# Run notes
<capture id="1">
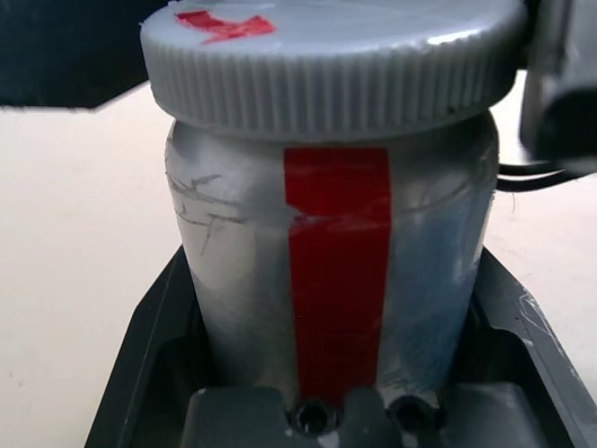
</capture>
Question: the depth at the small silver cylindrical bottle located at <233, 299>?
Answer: approx. 0.076 m

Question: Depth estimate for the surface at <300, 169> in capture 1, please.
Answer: approx. 0.060 m

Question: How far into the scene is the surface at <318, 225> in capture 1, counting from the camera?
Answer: approx. 0.063 m

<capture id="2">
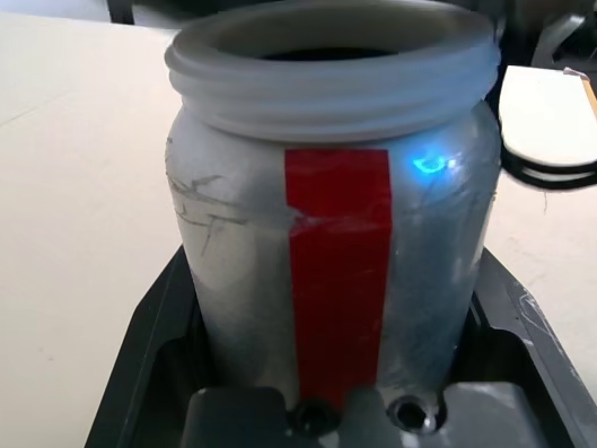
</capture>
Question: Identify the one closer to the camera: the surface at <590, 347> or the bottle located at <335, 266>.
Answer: the bottle located at <335, 266>

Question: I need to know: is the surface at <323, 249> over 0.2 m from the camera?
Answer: no

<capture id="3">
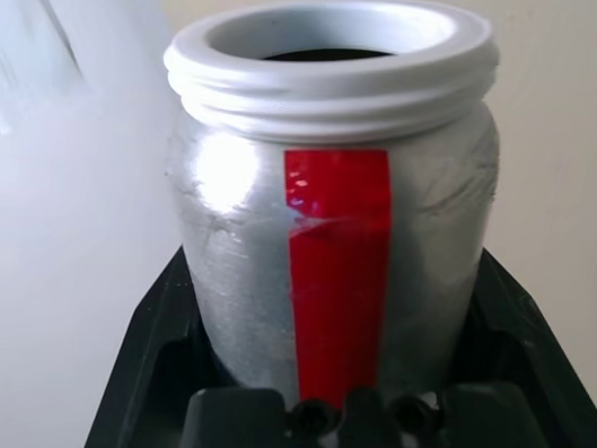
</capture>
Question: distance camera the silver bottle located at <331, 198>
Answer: approx. 0.060 m

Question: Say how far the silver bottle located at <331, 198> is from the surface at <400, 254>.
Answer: approx. 0.014 m

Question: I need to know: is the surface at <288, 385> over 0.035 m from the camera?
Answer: yes

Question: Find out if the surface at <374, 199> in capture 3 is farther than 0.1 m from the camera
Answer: no

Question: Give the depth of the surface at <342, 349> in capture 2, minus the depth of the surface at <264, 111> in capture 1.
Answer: 0.024 m

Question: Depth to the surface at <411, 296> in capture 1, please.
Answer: approx. 0.071 m

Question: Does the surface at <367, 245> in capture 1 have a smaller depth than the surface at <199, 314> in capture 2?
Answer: yes

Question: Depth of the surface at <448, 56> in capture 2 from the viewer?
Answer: approx. 0.063 m

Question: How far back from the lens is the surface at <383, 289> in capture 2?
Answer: approx. 0.073 m

